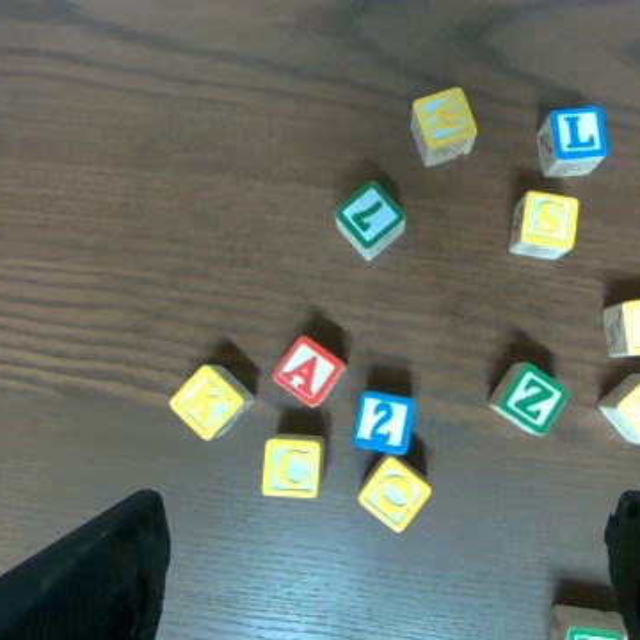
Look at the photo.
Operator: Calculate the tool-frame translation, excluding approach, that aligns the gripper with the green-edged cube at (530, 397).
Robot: Move 8.1 centimeters right and 10.4 centimeters down.
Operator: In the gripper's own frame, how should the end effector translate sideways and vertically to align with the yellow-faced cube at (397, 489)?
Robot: Go 0.8 centimeters right and 14.5 centimeters down.
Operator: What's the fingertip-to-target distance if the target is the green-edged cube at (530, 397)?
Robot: About 23.4 centimeters straight-line.
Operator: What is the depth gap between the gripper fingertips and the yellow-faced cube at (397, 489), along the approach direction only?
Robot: The yellow-faced cube at (397, 489): 16.7 centimeters.
